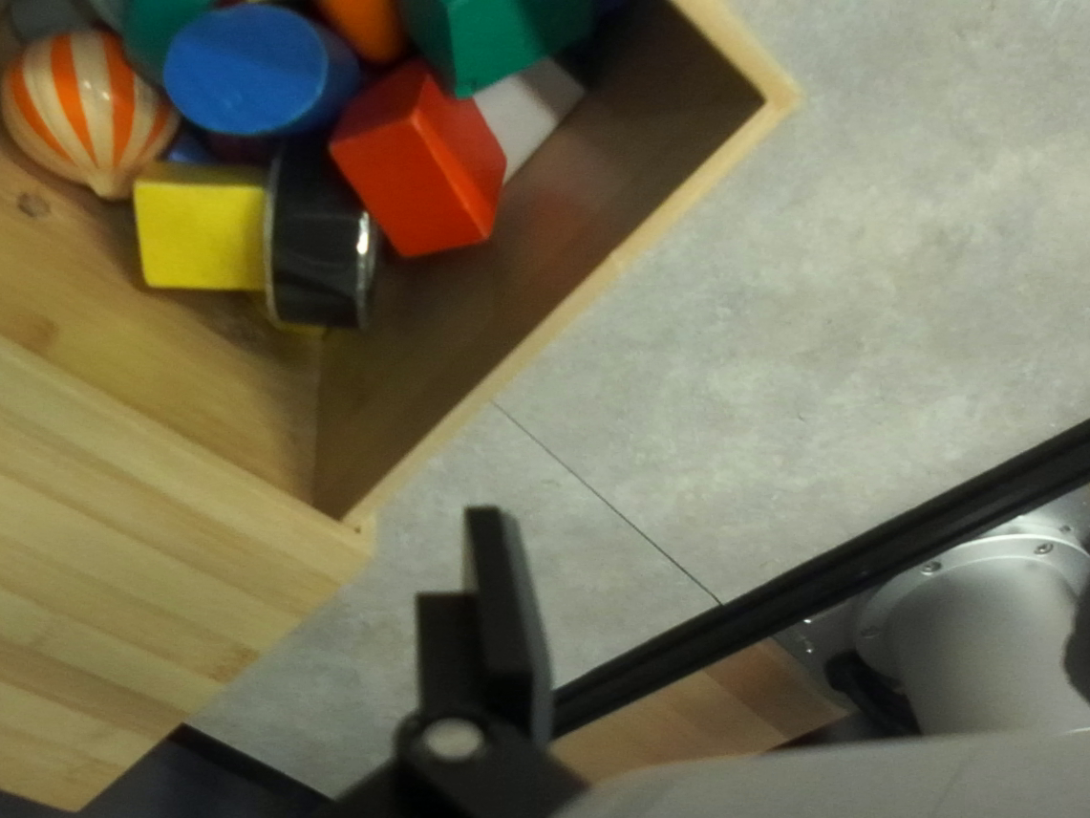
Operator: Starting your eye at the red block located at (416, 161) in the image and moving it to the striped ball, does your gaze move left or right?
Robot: left
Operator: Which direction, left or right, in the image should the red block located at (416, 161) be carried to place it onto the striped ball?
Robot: left
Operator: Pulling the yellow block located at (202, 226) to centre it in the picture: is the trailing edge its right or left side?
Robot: left
